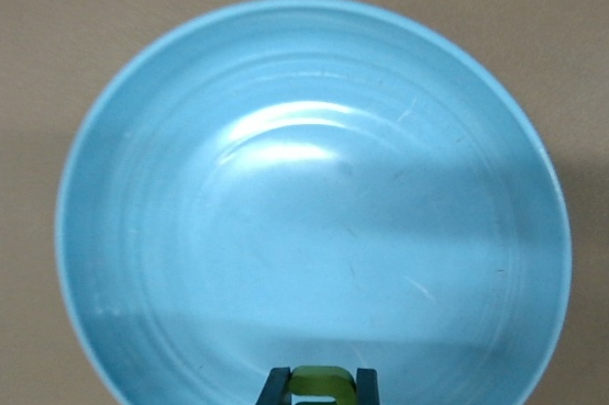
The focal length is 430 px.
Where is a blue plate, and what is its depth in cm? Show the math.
Pixel: (302, 183)
Endpoints: (57, 216), (566, 216)
Size in pixels = 566 - 57 = 509 px
Real size ≈ 19.1 cm
Depth = focal length * real size / size in pixels = 430 * 19.1 / 509 = 16.1 cm
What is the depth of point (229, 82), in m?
0.166
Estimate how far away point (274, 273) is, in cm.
18.6
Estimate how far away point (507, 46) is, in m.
0.161
